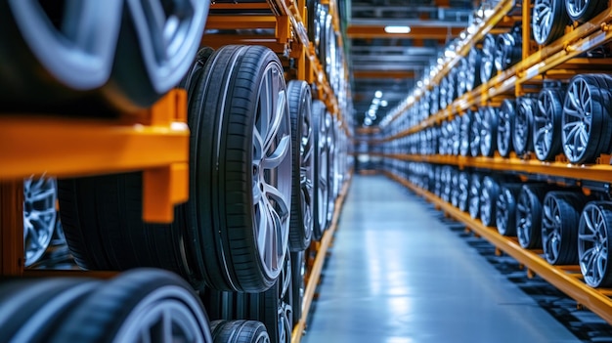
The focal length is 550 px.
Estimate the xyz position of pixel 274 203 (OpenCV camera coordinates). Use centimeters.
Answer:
(-16, 16, 278)

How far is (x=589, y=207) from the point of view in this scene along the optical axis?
3.87 meters

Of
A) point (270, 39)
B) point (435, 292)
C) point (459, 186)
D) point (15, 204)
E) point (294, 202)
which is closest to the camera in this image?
point (15, 204)

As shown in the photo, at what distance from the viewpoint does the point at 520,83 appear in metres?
5.25

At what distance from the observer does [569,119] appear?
4.11m

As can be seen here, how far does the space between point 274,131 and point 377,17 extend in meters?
11.0

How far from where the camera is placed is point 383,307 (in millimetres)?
4488

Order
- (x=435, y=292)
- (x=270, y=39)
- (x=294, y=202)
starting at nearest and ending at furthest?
(x=294, y=202)
(x=270, y=39)
(x=435, y=292)

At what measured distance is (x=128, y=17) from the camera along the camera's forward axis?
0.95 m

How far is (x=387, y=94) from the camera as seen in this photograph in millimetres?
26438

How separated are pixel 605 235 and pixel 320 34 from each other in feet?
10.00

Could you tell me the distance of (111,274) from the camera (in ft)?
4.98

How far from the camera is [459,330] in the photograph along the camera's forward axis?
3898 millimetres

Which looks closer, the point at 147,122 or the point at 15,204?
the point at 147,122

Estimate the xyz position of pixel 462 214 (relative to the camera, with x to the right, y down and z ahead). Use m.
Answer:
(2.29, 0.63, 8.07)

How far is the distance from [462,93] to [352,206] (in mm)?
4853

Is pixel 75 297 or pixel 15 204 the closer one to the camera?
pixel 75 297

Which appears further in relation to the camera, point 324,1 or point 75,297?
point 324,1

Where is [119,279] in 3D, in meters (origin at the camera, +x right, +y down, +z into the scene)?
(-0.35, 0.21, 1.05)

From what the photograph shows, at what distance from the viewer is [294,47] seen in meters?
3.65

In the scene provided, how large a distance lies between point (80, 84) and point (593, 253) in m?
3.80

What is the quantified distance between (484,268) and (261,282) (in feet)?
14.8

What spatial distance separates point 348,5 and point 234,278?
10.4m
